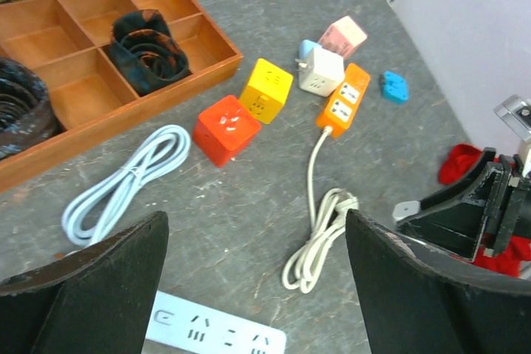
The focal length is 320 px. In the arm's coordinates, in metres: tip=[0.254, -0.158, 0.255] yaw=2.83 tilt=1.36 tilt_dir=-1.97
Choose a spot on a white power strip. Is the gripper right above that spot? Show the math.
White power strip: at (192, 327)
Spot straight below the gripper: (172, 286)
Offset right in the picture: about 0.020 m
Offset up in the picture: about -0.042 m
Picture right, in the arm's axes = (cos(yaw), sin(yaw)) = (cos(2.83), sin(2.83)) = (-0.952, 0.307)
Picture up, in the arm's axes = (-sin(yaw), cos(yaw)) = (-0.307, -0.952)
Move = offset right * picture right + offset up * picture up = 0.020 * (-0.952, 0.307) + (-0.042) * (-0.307, -0.952) = (-0.006, 0.046) m
Target = tip + move = (0.254, -0.158) + (-0.006, 0.046) = (0.248, -0.112) m
Length of the move = sqrt((-0.006)^2 + 0.046^2) = 0.046 m
Lined up (within 0.02 m)? 0.046 >= 0.02, so no
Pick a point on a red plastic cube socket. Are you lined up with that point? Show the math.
Red plastic cube socket: at (227, 128)
Spot straight below the gripper: (172, 286)
Offset right in the picture: about 0.037 m
Offset up in the picture: about 0.180 m
Picture right, in the arm's axes = (cos(yaw), sin(yaw)) = (cos(2.83), sin(2.83)) = (-0.952, 0.307)
Picture up, in the arm's axes = (-sin(yaw), cos(yaw)) = (-0.307, -0.952)
Move = offset right * picture right + offset up * picture up = 0.037 * (-0.952, 0.307) + 0.180 * (-0.307, -0.952) = (-0.090, -0.160) m
Target = tip + move = (0.254, -0.158) + (-0.090, -0.160) = (0.164, -0.318) m
Length of the move = sqrt((-0.090)^2 + (-0.160)^2) = 0.184 m
Lined up (within 0.02 m)? 0.184 >= 0.02, so no
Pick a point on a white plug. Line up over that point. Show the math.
White plug: at (320, 73)
Spot straight below the gripper: (172, 286)
Offset right in the picture: about 0.190 m
Offset up in the picture: about 0.331 m
Picture right, in the arm's axes = (cos(yaw), sin(yaw)) = (cos(2.83), sin(2.83)) = (-0.952, 0.307)
Picture up, in the arm's axes = (-sin(yaw), cos(yaw)) = (-0.307, -0.952)
Move = offset right * picture right + offset up * picture up = 0.190 * (-0.952, 0.307) + 0.331 * (-0.307, -0.952) = (-0.282, -0.257) m
Target = tip + move = (0.254, -0.158) + (-0.282, -0.257) = (-0.028, -0.415) m
Length of the move = sqrt((-0.282)^2 + (-0.257)^2) = 0.382 m
Lined up before moving (within 0.02 m)? 0.382 >= 0.02, so no
